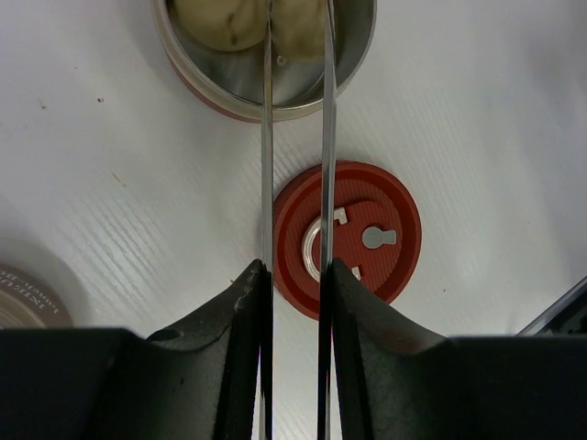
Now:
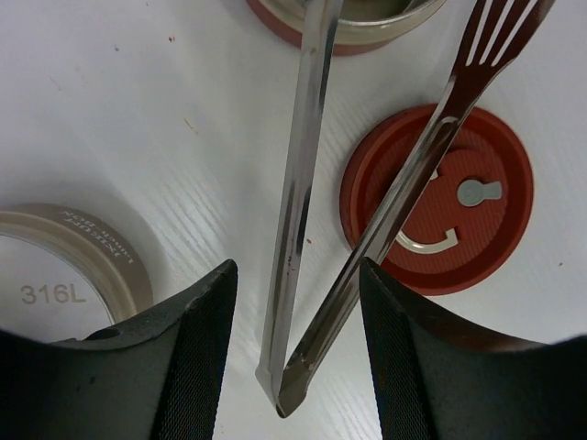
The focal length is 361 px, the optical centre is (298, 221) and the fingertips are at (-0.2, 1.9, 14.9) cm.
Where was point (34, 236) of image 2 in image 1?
out of view
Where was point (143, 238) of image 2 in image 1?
[68, 286]
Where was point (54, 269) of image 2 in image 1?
out of view
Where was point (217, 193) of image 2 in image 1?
[145, 241]
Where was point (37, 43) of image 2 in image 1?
out of view
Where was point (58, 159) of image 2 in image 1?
out of view
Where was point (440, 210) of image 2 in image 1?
[348, 250]
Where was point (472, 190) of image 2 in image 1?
[374, 235]
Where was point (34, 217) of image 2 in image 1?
out of view
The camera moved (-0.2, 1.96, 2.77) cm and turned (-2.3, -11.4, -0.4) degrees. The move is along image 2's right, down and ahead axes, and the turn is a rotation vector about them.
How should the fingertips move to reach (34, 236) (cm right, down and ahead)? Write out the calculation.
In image 1: out of view, so can't triangulate
Estimated depth ≈ 16.0 cm
Right of the camera ≈ -11.9 cm
Down from the camera ≈ 0.7 cm
From the fingertips = (right, down, depth) - fingertips = (-11.9, 0.7, 16.0) - (-0.2, 1.9, 14.9) = (-11.7, -1.2, 1.1) cm
Between the fingers? no
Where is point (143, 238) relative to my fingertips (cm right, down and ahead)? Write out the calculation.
In image 1: (68, 286)
Lens distortion: small
Without the rotation = (68, 286) rotated by (2.3, 11.4, 0.4) degrees = (159, 264)
Shift in y = 264 - 238 = 26 px
Pixels from centre = 264 - 221 = 43 px
Depth = (focal length * move down - pixels from centre * move ahead) / shift = (361 * 1.96 - 43 * 2.77) / 26 = (707.56 - 119.11) / 26 = 588.45 / 26 = 22.6 cm
Right of the camera = (x - centre x) * depth / focal length = (143 - 298) * 22.6 / 361 = -9.7 cm
Down from the camera = (y - centre y) * depth / focal length = (238 - 221) * 22.6 / 361 = 1.1 cm
From the fingertips = (right, down, depth) - fingertips = (-9.7, 1.1, 22.6) - (-0.2, 1.9, 14.9) = (-9.5, -0.8, 7.7) cm
Between the fingers? no
